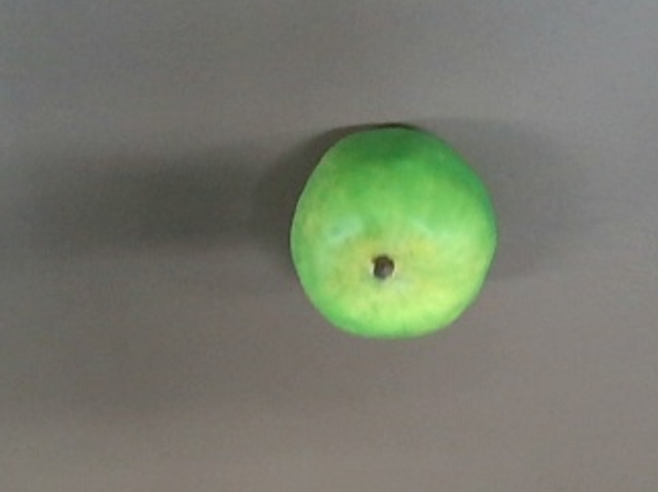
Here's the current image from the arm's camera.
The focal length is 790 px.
Please work out how wide the apple is. Use m. Approximately 0.078 meters.
What is the depth value of the apple in m? Approximately 0.283 meters.
